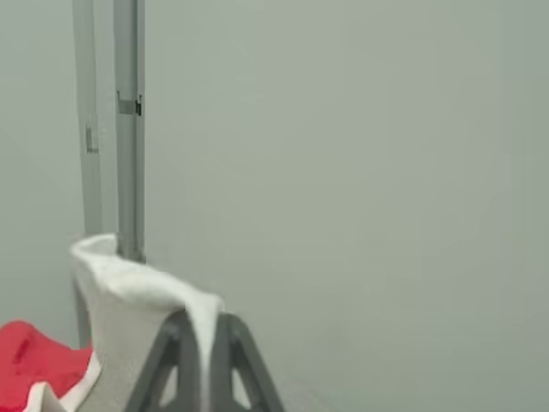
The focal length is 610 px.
Estimate the camera's range to the point at 59,176. Answer in a sentence.
The picture puts the point at 59,176 at a depth of 90.0 centimeters.

Tell me which of the point at 420,408 and the point at 146,124 is more distant from the lens. Answer in a sentence.
In terms of distance to the camera, between the point at 420,408 and the point at 146,124 the larger belongs to the point at 146,124.

Which one is deeper in the image, the point at 376,375 or the point at 210,63? Answer in a sentence.
Looking at the point at 210,63 and the point at 376,375, the one further back is the point at 210,63.

Please compare the point at 544,363 and the point at 12,80 and say which is nearer to the camera. Answer in a sentence.
In the comparison between the point at 544,363 and the point at 12,80, the closer to the camera is the point at 544,363.

Estimate how far the point at 12,80 lies from the point at 544,363 in the physical scene. Answer in a sentence.
Taking depth into account, the point at 544,363 and the point at 12,80 are 71.9 centimeters apart.

